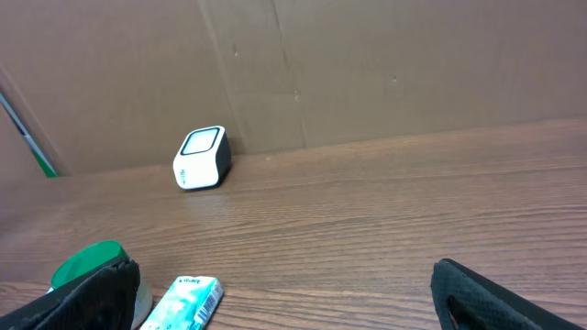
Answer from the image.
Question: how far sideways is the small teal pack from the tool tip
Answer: Best guess: 106 mm left.

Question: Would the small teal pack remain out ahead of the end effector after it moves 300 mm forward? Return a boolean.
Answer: false

